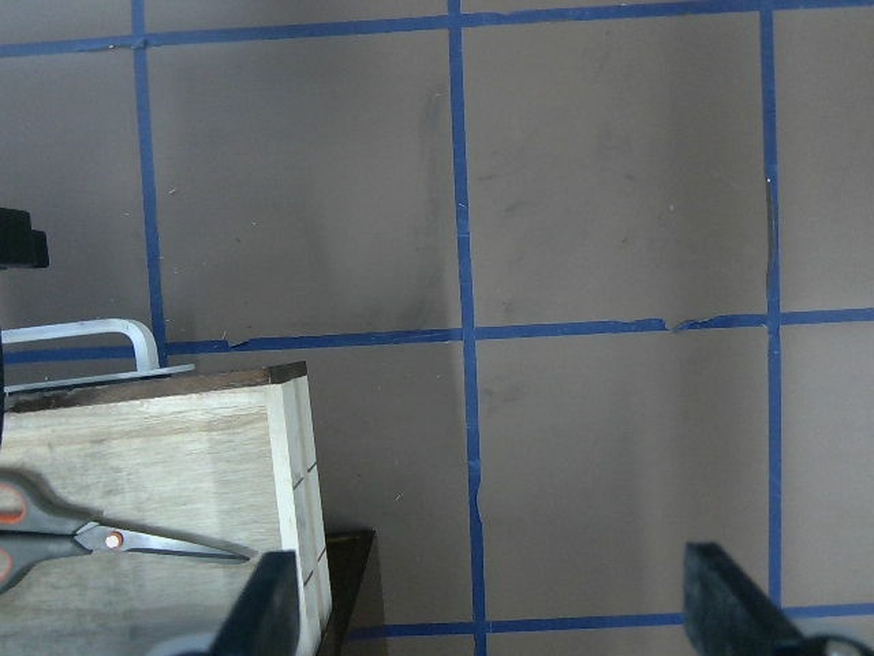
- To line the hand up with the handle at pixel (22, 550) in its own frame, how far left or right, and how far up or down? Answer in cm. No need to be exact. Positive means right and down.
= (-26, 9)
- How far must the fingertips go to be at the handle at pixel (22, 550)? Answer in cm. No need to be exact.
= 34
